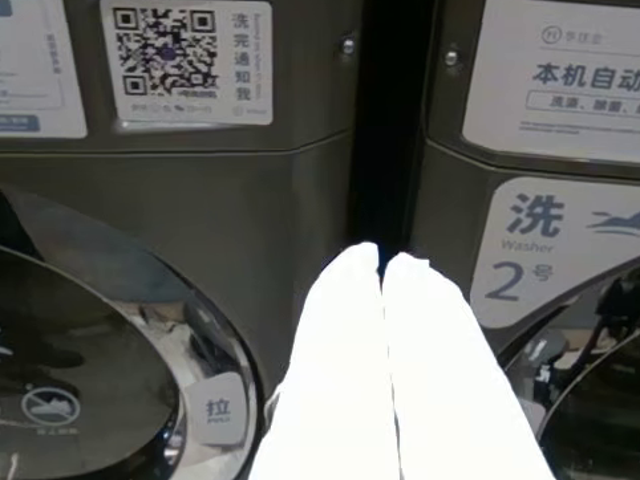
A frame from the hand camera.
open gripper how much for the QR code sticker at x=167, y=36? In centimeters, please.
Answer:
The QR code sticker at x=167, y=36: about 6.2 cm.
